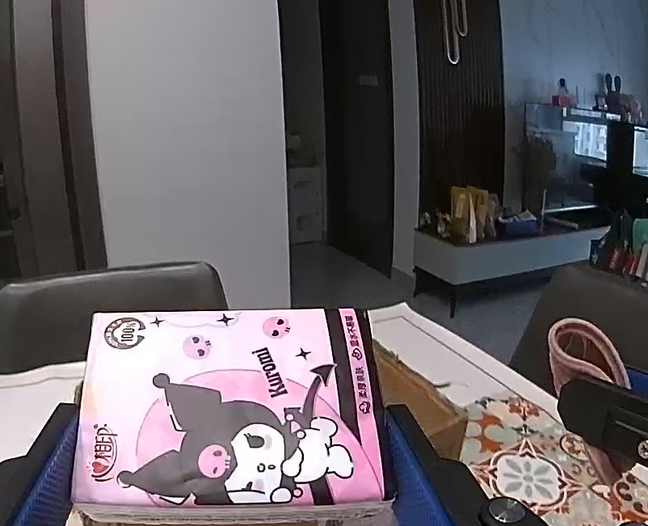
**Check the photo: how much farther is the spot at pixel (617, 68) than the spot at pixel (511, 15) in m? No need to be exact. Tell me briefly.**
0.6 m farther.

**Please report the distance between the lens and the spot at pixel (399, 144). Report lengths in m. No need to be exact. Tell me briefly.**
Close to 2.9 m.

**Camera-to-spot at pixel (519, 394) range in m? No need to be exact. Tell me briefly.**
Close to 0.6 m.

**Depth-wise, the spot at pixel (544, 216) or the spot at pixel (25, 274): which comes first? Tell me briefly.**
Closer: the spot at pixel (25, 274)

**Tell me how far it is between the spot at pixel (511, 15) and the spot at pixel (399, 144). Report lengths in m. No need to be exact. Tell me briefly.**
Around 1.2 m, point to point.

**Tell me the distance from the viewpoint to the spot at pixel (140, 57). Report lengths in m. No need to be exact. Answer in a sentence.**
Its depth is about 1.3 m.

